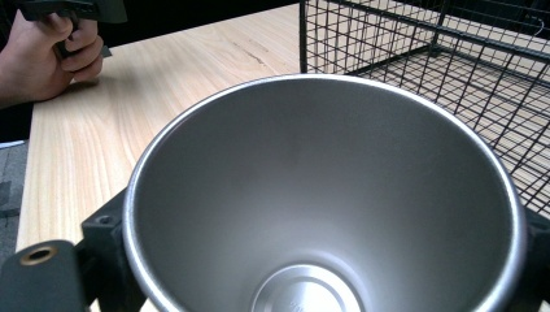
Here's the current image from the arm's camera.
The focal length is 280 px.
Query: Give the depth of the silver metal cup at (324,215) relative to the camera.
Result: approx. 0.11 meters
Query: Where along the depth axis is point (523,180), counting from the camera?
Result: approx. 0.20 meters
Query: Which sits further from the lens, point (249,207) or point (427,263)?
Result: point (249,207)
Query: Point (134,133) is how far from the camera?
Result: approx. 0.27 meters
